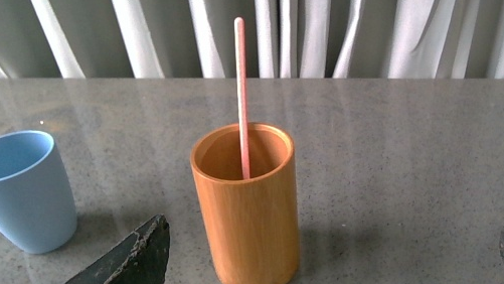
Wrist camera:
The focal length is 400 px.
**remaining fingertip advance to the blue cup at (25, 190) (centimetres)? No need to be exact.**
20

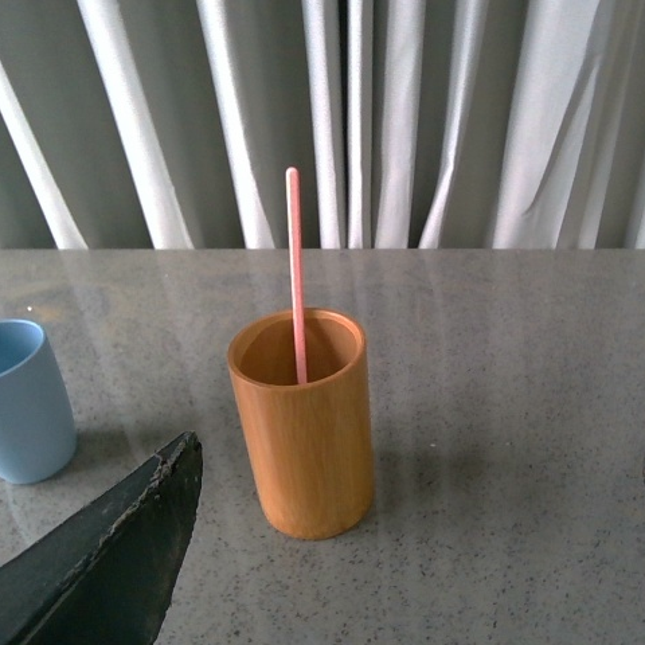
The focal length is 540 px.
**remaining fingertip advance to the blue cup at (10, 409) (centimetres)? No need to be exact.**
20

